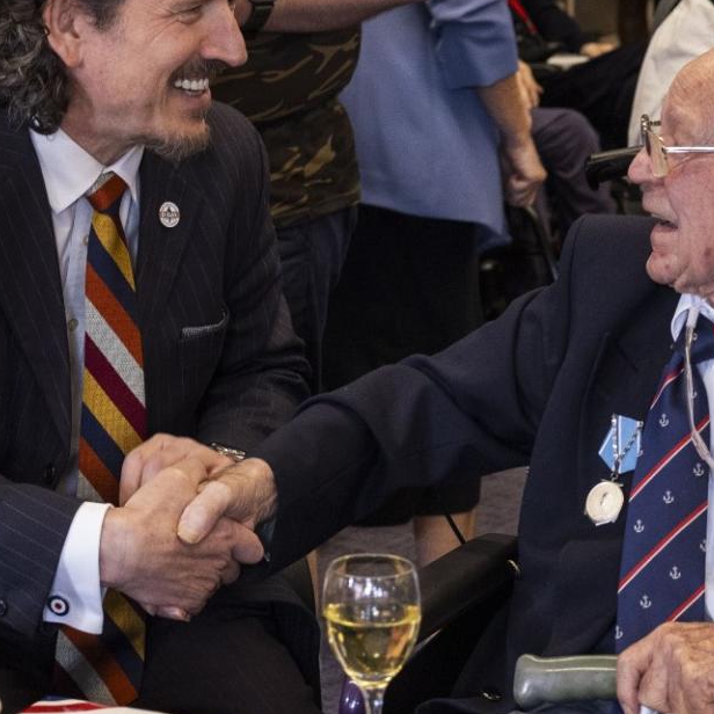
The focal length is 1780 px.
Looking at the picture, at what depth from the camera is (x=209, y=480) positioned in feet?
7.63

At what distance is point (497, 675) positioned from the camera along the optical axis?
2.34m

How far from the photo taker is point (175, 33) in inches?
93.9

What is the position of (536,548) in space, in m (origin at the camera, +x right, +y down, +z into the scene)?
(0.23, 0.25, 2.33)

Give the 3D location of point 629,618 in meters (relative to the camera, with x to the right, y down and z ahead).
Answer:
(0.34, 0.32, 2.20)

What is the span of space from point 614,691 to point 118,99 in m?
1.01

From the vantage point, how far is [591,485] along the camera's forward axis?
230 cm

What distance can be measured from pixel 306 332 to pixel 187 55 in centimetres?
85

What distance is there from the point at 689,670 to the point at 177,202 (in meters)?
1.00

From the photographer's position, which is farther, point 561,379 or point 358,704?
point 561,379

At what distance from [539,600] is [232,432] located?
1.72 ft

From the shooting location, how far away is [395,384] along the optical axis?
8.10 ft

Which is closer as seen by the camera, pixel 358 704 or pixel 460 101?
pixel 358 704

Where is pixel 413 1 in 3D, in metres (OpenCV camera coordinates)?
(0.10, -0.61, 3.05)

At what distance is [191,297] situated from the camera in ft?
8.26

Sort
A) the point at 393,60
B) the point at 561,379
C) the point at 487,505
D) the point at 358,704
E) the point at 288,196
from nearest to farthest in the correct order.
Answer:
1. the point at 358,704
2. the point at 561,379
3. the point at 288,196
4. the point at 393,60
5. the point at 487,505

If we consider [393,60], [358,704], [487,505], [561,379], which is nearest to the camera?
[358,704]

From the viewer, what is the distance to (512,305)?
2.51 meters

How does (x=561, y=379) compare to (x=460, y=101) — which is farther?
(x=460, y=101)

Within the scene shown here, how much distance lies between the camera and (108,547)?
2.23 m

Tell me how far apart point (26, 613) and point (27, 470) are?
24cm

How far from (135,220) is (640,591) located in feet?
2.88

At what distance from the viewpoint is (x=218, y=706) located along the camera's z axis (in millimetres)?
2361
